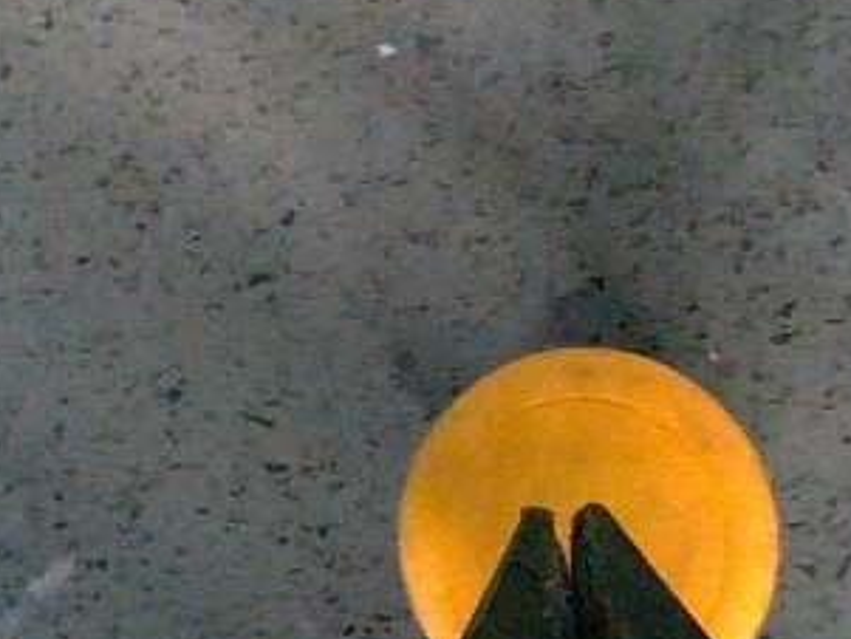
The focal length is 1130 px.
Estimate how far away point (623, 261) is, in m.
0.182
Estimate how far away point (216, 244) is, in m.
0.192
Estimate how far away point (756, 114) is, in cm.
18.3
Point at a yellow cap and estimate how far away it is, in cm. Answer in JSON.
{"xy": [561, 431], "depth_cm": 11.4}
